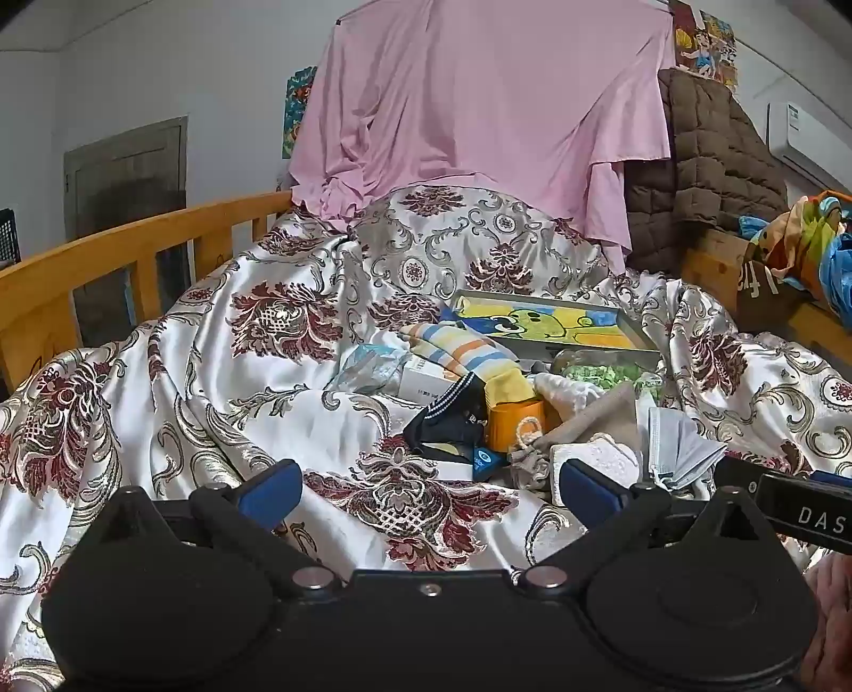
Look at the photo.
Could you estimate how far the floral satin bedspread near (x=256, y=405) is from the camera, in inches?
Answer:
~13.7 in
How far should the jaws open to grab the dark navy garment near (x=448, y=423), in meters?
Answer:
~0.062 m
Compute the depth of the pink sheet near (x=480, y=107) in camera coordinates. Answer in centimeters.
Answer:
~112.9 cm
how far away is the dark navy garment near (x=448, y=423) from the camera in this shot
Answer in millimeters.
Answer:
~395 mm
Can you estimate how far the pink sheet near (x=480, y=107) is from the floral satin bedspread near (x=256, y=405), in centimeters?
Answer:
~124.5 cm
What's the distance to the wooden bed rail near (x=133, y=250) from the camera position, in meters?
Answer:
~0.429 m
